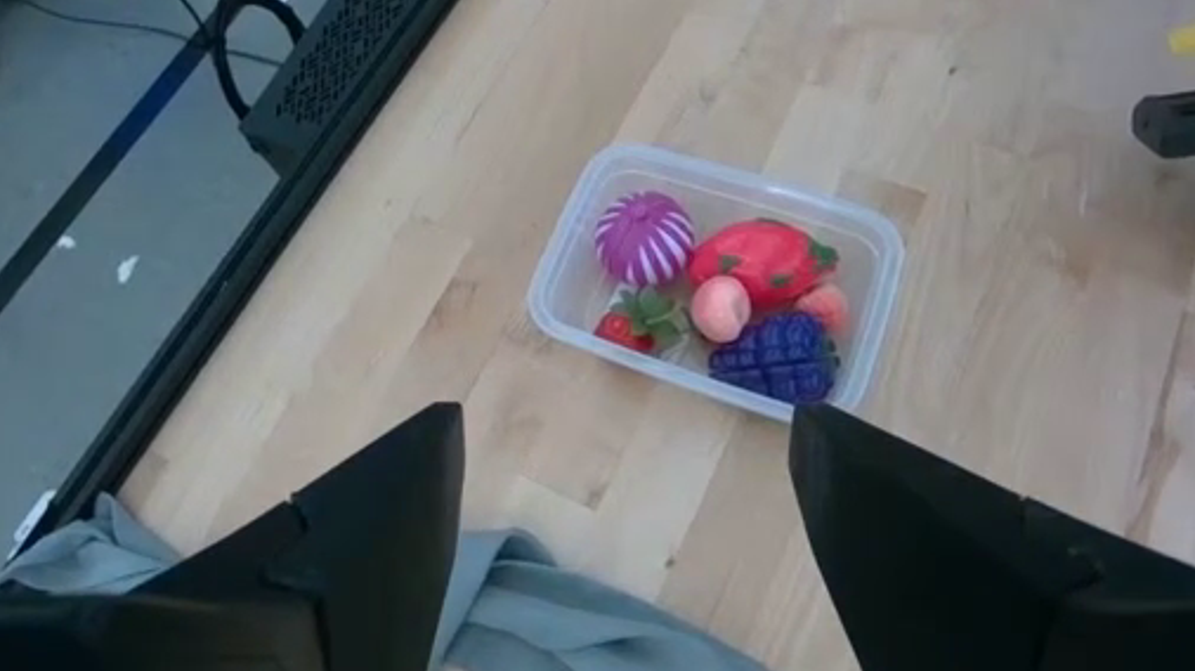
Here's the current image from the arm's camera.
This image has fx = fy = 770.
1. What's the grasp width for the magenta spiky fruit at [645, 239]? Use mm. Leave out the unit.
54
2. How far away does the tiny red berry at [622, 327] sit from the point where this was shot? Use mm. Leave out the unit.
404
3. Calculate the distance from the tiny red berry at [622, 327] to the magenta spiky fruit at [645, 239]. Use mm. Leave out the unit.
50
